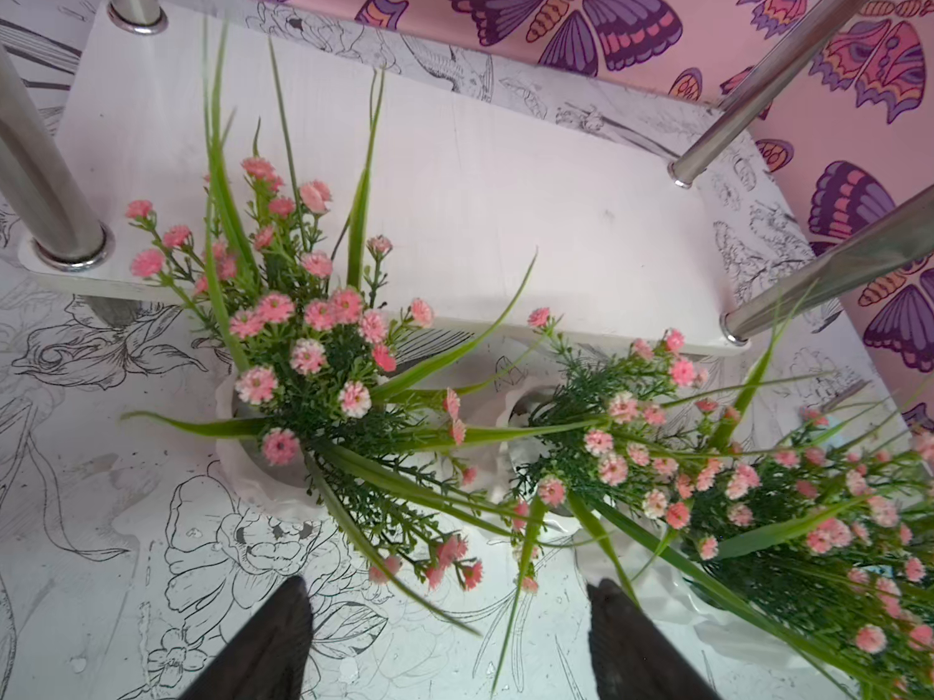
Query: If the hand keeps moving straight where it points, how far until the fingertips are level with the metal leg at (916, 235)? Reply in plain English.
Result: Roughly 20.1 cm ahead of the tips.
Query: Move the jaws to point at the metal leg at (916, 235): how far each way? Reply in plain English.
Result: Needs 28.5 cm to the right and 3.7 cm up to point at the metal leg at (916, 235).
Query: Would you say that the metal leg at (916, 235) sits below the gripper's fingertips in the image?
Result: No.
